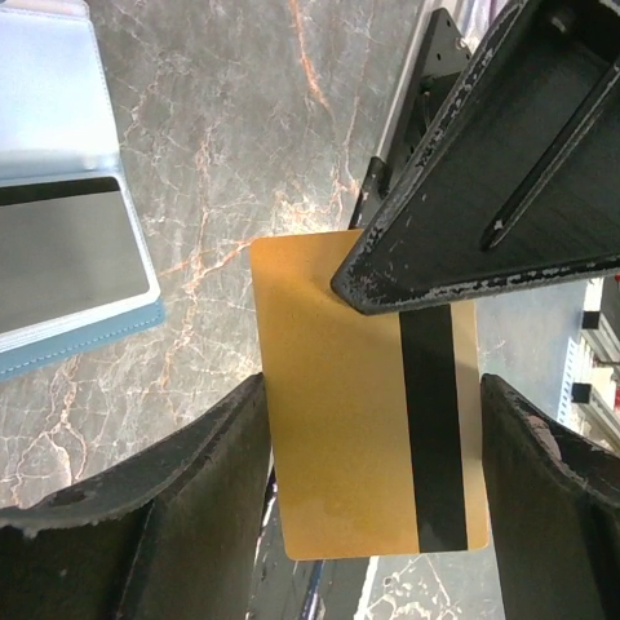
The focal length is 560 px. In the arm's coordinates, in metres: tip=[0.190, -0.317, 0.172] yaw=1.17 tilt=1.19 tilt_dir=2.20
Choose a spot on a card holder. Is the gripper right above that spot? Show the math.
Card holder: pixel (21, 366)
Spot straight below the gripper: (374, 381)
Error right in the picture: about -0.030 m
Error up in the picture: about 0.001 m
Picture right, in the arm's axes = (cos(yaw), sin(yaw)) = (cos(1.17), sin(1.17)) = (0.390, 0.921)
Picture up, in the arm's axes = (-sin(yaw), cos(yaw)) = (-0.921, 0.390)
Move = error right * picture right + error up * picture up = -0.030 * (0.390, 0.921) + 0.001 * (-0.921, 0.390) = (-0.013, -0.027) m
Goal = tip + move = (0.190, -0.317) + (-0.013, -0.027) = (0.177, -0.344) m
Length of the move = sqrt((-0.013)^2 + (-0.027)^2) = 0.030 m
Lined up (within 0.02 m)? 0.030 >= 0.02, so no
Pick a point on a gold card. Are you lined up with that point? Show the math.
Gold card: pixel (368, 413)
Spot straight below the gripper: (374, 381)
Error right in the picture: about -0.009 m
Error up in the picture: about -0.007 m
Picture right, in the arm's axes = (cos(yaw), sin(yaw)) = (cos(1.17), sin(1.17)) = (0.390, 0.921)
Picture up, in the arm's axes = (-sin(yaw), cos(yaw)) = (-0.921, 0.390)
Move = error right * picture right + error up * picture up = -0.009 * (0.390, 0.921) + (-0.007) * (-0.921, 0.390) = (0.003, -0.011) m
Goal = tip + move = (0.190, -0.317) + (0.003, -0.011) = (0.193, -0.328) m
Length of the move = sqrt(0.003^2 + (-0.011)^2) = 0.011 m
Lined up (within 0.02 m)? 0.011 < 0.02, so yes
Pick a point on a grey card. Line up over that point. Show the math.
Grey card: pixel (13, 265)
Spot straight below the gripper: (374, 381)
Error right in the picture: about -0.036 m
Error up in the picture: about 0.040 m
Picture right, in the arm's axes = (cos(yaw), sin(yaw)) = (cos(1.17), sin(1.17)) = (0.390, 0.921)
Picture up, in the arm's axes = (-sin(yaw), cos(yaw)) = (-0.921, 0.390)
Move = error right * picture right + error up * picture up = -0.036 * (0.390, 0.921) + 0.040 * (-0.921, 0.390) = (-0.051, -0.018) m
Goal = tip + move = (0.190, -0.317) + (-0.051, -0.018) = (0.139, -0.335) m
Length of the move = sqrt((-0.051)^2 + (-0.018)^2) = 0.054 m
Lined up before moving (within 0.02 m)? 0.054 >= 0.02, so no
